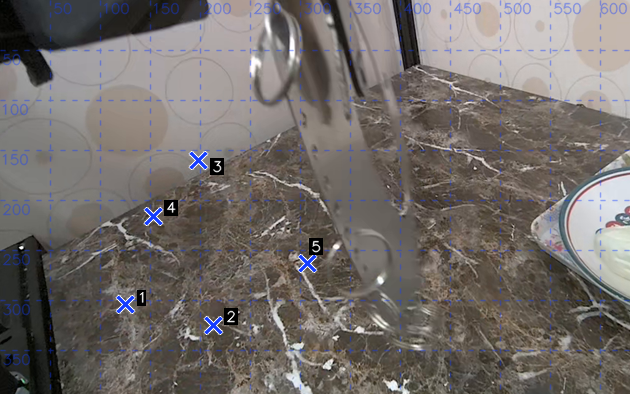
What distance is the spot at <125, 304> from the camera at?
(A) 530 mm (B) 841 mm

A

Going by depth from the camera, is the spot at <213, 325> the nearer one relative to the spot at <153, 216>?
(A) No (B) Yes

B

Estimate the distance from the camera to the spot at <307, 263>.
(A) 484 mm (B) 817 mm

A

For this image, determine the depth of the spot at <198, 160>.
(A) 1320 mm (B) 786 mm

B

